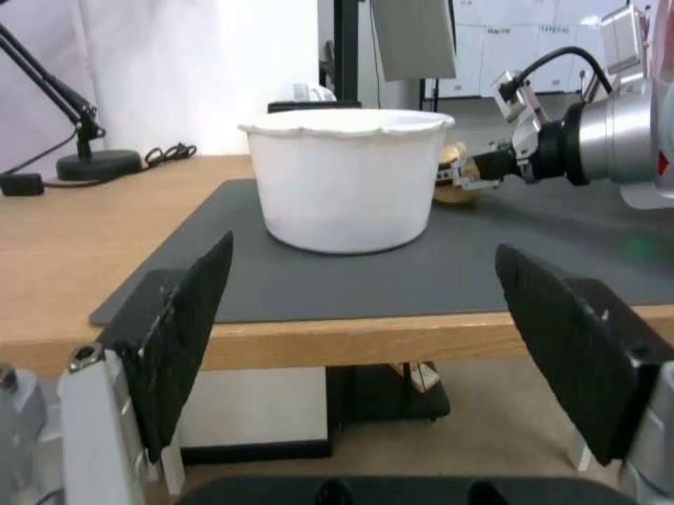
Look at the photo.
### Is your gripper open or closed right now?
My gripper is open, with its two dark fingers spread well apart.

### What's the distance to the surface at (392, 398) from the camera position in cm? Use a full sentence.
The distance between the camera and the surface at (392, 398) comes out to 125.3 cm.

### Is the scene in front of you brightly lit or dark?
The scene is brightly lit, and the white wall at the back looks especially bright.

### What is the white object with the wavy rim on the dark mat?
It is a white bowl or tub with a scalloped rim.

### Work out how far the bowl seen at (345, 185) is from the camera's viewpoint. Give it in cm. Use a full sentence.
Measured from the camera, the bowl seen at (345, 185) is 30.6 cm away.

